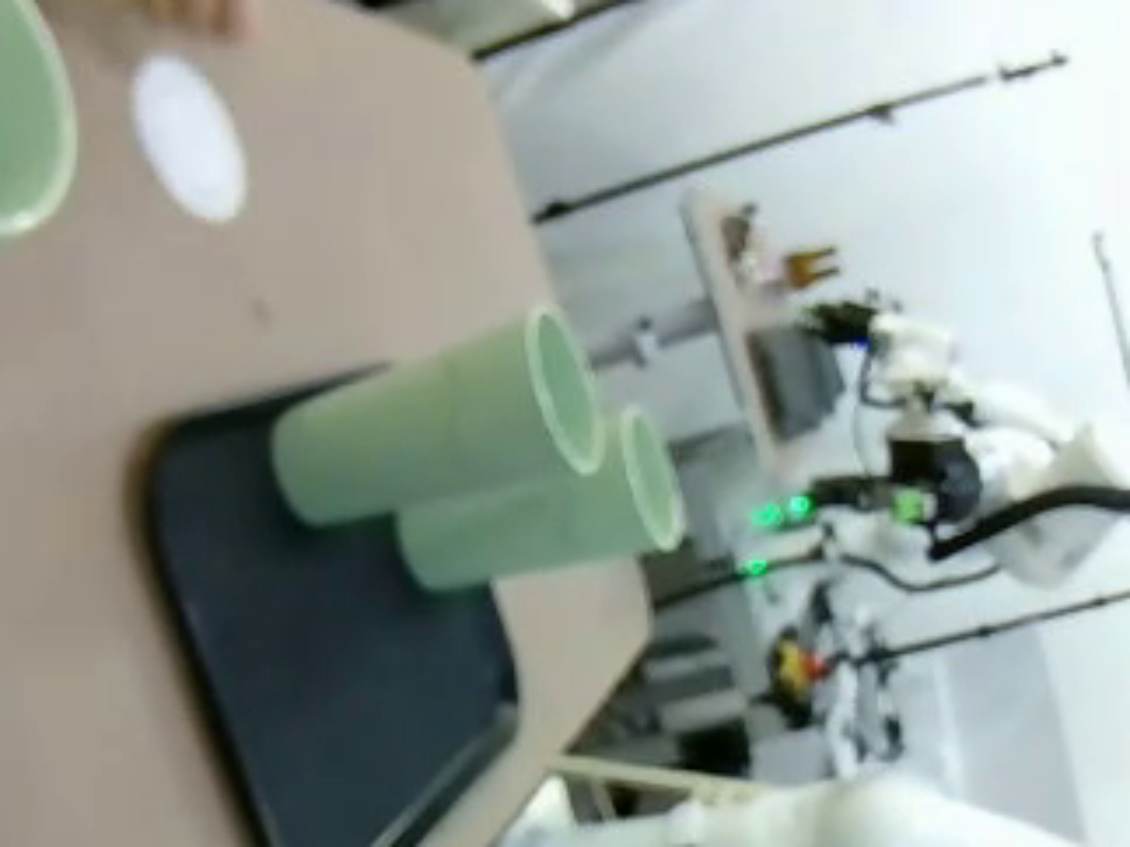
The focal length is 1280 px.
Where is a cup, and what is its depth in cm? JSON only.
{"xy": [498, 411], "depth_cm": 61.1}
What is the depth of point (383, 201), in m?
0.89
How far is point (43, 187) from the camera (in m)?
0.29
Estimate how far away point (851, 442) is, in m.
2.73
